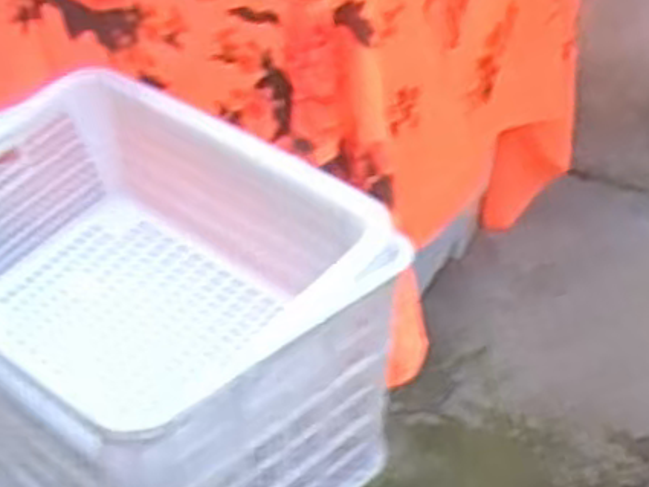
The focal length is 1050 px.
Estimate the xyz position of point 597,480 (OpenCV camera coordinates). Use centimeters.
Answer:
(45.6, 39.6, 178.4)

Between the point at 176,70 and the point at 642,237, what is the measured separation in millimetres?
1267

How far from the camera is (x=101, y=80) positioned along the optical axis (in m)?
1.422

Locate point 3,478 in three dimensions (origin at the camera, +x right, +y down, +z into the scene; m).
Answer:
(-0.372, 0.273, 1.198)

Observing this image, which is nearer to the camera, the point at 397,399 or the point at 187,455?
the point at 187,455

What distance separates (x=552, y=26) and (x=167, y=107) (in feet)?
2.774

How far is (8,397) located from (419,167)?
71.5 centimetres

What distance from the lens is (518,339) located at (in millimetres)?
1970

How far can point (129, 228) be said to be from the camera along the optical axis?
4.741ft

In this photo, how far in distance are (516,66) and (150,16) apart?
80.5cm

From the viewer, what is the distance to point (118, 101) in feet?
4.661

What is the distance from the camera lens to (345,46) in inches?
48.74

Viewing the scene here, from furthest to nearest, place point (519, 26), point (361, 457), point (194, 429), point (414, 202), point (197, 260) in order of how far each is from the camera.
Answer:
point (519, 26)
point (414, 202)
point (197, 260)
point (361, 457)
point (194, 429)

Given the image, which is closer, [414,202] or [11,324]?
[11,324]

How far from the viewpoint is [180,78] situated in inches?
53.71

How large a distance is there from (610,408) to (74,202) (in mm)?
1051

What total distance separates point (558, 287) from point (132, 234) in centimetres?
108.1

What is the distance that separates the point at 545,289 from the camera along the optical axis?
220.8 cm

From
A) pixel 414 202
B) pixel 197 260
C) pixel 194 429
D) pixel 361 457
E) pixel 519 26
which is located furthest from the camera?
pixel 519 26

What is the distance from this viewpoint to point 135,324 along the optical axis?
133.3 cm

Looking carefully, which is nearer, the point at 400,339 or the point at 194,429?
the point at 194,429

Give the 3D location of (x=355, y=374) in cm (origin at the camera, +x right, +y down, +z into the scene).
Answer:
(3.4, 14.6, 117.0)

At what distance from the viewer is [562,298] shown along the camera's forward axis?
2.185 m
